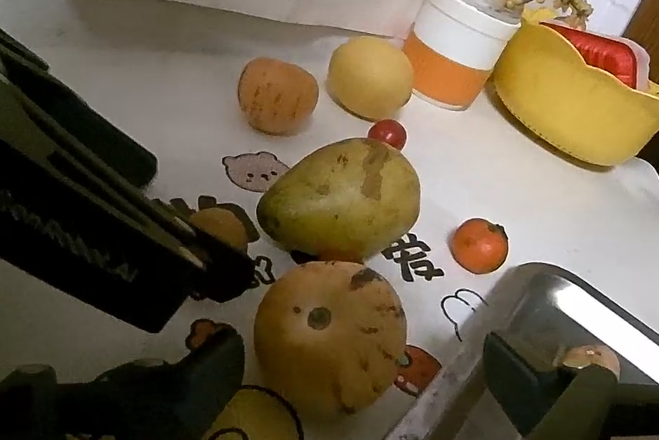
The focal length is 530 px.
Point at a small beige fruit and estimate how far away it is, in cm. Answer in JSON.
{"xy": [368, 69], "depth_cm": 33.9}
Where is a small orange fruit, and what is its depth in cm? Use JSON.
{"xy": [477, 244], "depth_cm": 26.7}
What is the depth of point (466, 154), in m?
0.40
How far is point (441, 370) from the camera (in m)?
0.20
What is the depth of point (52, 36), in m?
0.27
